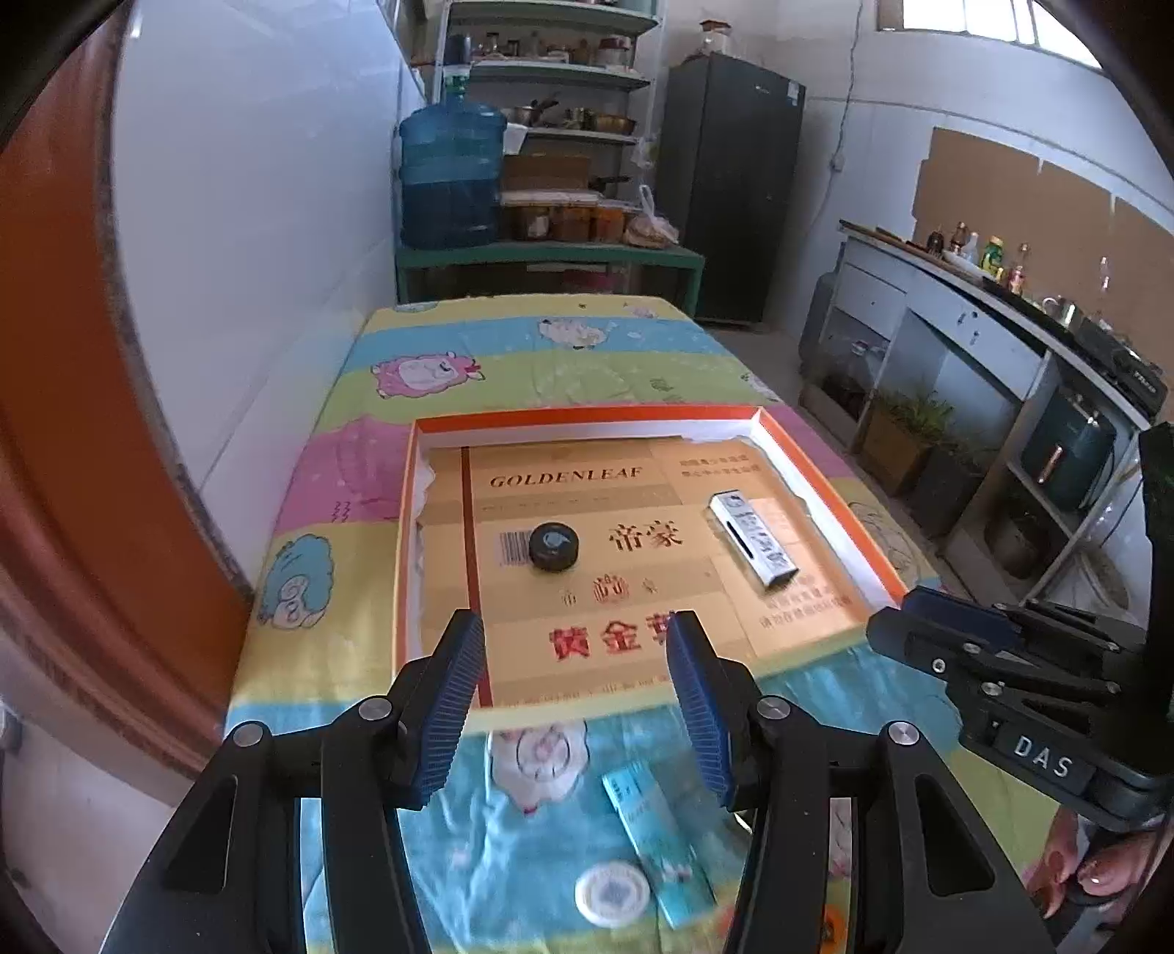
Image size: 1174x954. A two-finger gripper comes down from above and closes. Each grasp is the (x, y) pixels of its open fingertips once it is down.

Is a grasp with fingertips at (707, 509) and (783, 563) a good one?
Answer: No

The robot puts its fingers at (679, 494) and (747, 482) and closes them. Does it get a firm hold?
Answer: No

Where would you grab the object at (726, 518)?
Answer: [[711, 553], [780, 528]]

